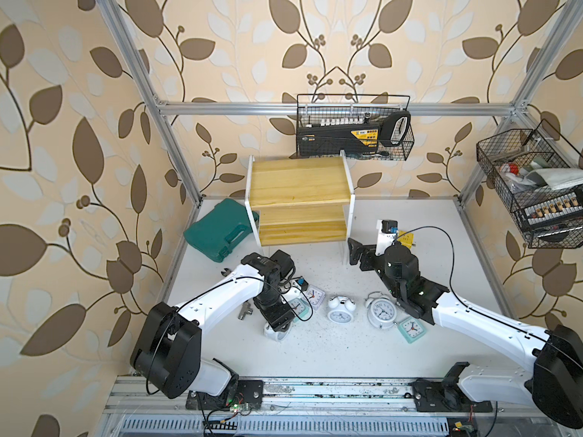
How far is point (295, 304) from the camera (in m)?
0.90
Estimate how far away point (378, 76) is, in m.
0.86
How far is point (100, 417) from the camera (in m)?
0.73
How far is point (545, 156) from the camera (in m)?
0.79
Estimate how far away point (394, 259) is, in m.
0.60
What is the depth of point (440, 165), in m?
1.13
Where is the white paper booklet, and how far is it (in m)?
(556, 179), 0.647 m
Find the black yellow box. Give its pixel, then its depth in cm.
(325, 139), 84.6 cm
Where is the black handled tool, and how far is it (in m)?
(390, 121), 0.841 m
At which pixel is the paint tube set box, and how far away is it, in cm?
(567, 206), 66.8 cm
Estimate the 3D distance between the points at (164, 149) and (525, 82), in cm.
122.9
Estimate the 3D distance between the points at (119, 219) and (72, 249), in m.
0.17
